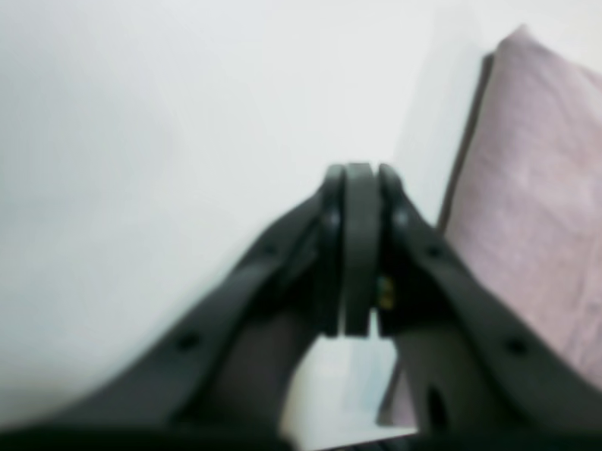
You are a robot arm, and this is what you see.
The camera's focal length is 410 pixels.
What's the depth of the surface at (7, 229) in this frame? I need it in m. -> 0.12 meters
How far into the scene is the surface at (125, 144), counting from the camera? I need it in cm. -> 12 centimeters
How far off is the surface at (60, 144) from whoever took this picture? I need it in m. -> 0.12 meters
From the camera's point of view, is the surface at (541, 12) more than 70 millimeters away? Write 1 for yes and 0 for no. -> 1
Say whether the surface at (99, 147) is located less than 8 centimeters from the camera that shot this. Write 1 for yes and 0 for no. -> 0
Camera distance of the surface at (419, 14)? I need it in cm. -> 15 centimeters
